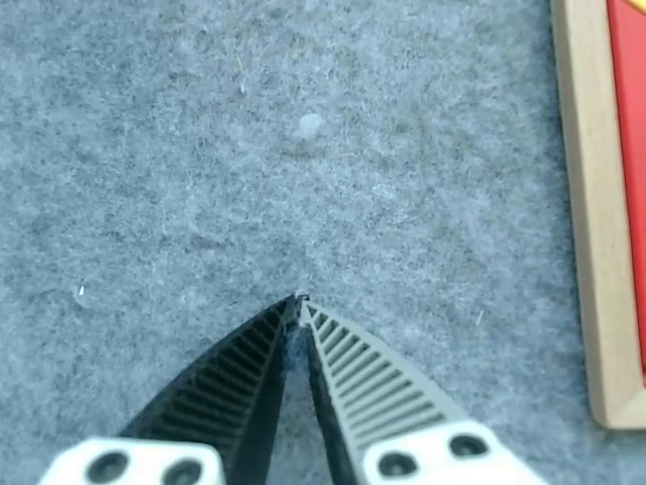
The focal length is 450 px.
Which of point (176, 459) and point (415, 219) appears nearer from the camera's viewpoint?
point (176, 459)

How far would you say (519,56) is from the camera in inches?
5.09

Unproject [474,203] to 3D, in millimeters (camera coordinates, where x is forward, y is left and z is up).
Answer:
(129, -43, 11)

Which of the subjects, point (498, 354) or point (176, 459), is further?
point (498, 354)

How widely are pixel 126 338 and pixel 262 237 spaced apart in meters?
0.053

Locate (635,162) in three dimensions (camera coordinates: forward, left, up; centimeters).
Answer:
(11.1, -7.7, 2.0)

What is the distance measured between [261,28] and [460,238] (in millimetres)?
87

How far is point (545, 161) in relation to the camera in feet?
0.417

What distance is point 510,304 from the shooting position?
0.416ft

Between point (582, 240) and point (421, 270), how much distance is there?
4.2 cm

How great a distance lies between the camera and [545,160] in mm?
127

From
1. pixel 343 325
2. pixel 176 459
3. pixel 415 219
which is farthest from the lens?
pixel 415 219

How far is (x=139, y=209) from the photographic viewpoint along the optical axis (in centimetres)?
14.3

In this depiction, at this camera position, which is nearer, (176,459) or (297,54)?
(176,459)

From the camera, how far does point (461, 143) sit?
0.130 meters

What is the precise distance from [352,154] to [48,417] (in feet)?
0.412

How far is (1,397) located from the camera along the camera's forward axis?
0.147 meters

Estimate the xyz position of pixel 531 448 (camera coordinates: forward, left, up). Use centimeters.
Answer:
(12.4, -5.7, -5.5)

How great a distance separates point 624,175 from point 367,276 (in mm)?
70

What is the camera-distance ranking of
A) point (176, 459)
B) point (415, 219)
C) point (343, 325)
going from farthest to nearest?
point (415, 219) > point (343, 325) > point (176, 459)

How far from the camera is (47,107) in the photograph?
14.9 cm

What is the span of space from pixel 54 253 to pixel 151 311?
38 mm

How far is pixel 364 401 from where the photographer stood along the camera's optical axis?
8.8 cm
